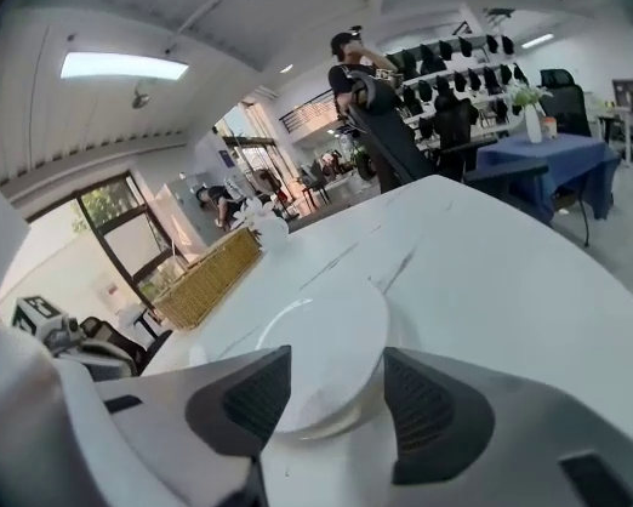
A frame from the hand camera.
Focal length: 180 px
The spot at pixel (326,420) is how far from the camera? Answer in m. Just the number. 0.093
Where along the depth axis is the spot at pixel (501,229), counting from the camera? Answer in m. Just the number. 0.147
Camera distance of the spot at pixel (491,279)? Answer in m. Just the number. 0.114
Estimate depth: the spot at pixel (195,195). Answer in m. Just the number. 2.463
Camera-to-spot at pixel (247,239) range? Answer in m. Just the number. 0.535
